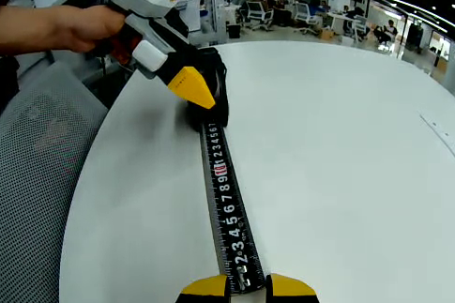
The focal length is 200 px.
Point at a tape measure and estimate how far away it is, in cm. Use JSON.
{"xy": [233, 237], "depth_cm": 12.8}
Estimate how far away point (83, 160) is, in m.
0.231
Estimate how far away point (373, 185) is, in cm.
17.6
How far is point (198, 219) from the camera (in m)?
0.158
